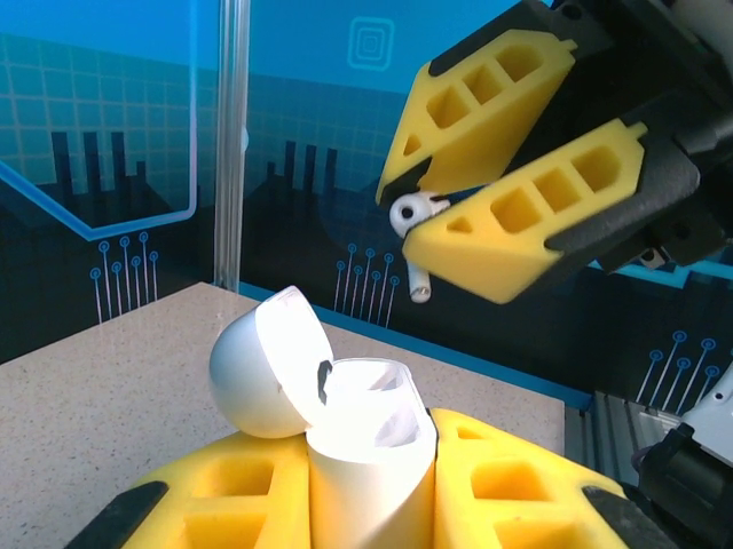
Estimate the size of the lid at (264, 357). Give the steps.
Real size ≈ 2.1 cm
Edge pixels: (240, 318), (308, 427)
Size in pixels = √((308 − 240)² + (427 − 318)²) = 128 px
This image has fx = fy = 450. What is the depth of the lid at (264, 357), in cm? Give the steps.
Depth = focal length × real size / size in pixels = 450 × 2.1 / 128 = 7.4 cm
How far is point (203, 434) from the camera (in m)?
0.514
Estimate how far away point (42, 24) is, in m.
0.529
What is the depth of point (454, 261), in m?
0.122
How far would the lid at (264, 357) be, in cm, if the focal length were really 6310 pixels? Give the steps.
Depth = focal length × real size / size in pixels = 6310 × 2.1 / 128 = 103.5 cm
